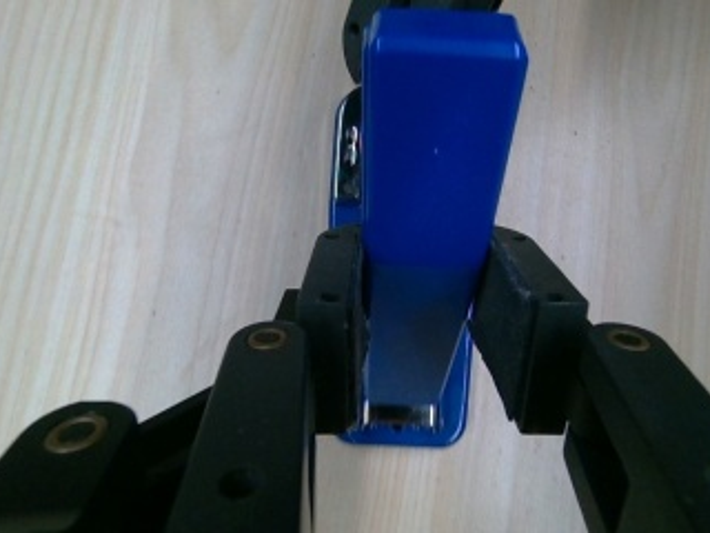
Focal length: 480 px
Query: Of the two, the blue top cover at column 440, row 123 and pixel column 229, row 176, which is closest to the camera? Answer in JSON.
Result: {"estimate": "blue top cover at column 440, row 123"}
